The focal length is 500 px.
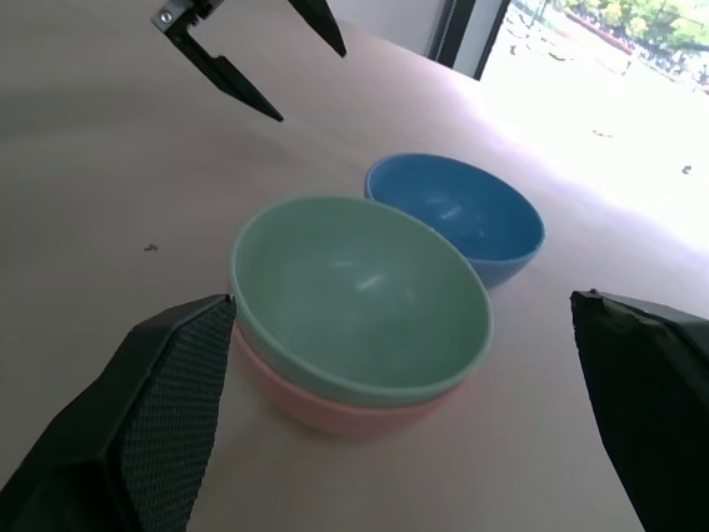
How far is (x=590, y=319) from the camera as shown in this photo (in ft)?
0.304

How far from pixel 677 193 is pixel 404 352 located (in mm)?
493

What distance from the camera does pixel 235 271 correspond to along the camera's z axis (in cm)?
23.2

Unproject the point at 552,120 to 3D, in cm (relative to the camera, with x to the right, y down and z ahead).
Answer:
(27.6, -20.3, 67.9)

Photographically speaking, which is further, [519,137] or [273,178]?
[519,137]

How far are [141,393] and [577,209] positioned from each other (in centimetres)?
50.5

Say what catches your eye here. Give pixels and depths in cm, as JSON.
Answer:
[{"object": "pink bowl", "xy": [325, 408], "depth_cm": 21.6}]

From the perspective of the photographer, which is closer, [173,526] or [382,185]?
[173,526]

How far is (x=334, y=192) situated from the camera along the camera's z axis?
415mm

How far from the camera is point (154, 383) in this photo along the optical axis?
0.220 feet

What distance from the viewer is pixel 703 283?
1.453ft

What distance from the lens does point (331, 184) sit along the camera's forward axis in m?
0.423

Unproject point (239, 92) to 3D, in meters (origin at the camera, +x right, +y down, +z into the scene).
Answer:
(-0.085, -0.128, 0.360)

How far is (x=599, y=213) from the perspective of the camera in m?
0.499

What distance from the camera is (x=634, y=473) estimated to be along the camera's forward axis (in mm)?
78

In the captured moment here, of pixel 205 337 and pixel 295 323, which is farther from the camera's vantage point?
pixel 295 323

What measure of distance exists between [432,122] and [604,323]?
52.4 cm
